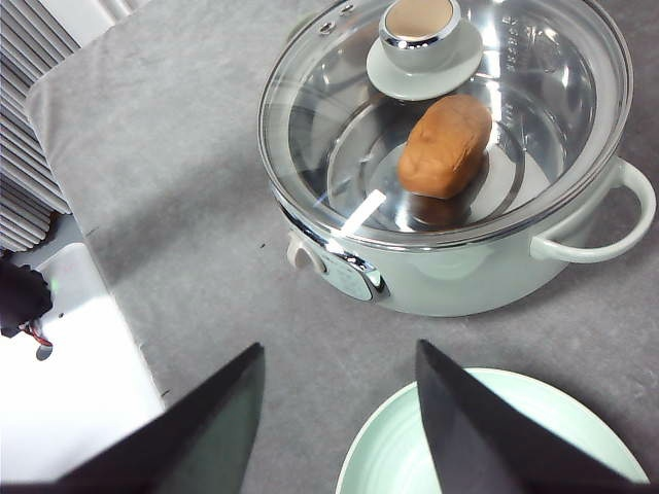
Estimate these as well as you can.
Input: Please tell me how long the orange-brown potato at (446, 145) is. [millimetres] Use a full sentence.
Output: End to end, the orange-brown potato at (446, 145) spans about 83 millimetres.
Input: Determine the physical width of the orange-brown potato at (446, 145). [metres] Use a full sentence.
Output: The real-world width of the orange-brown potato at (446, 145) is close to 0.059 metres.
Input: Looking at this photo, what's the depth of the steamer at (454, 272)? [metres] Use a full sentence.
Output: The steamer at (454, 272) has a depth from the camera of 0.284 metres.
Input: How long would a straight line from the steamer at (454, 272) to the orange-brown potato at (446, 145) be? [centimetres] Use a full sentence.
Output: The real-world distance between the steamer at (454, 272) and the orange-brown potato at (446, 145) is approximately 10.2 centimetres.
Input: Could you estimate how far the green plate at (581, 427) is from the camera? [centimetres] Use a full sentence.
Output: In this image, the depth of the green plate at (581, 427) is roughly 30.7 centimetres.
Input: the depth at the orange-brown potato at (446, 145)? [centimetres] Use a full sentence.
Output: The depth of the orange-brown potato at (446, 145) is 33.5 centimetres.
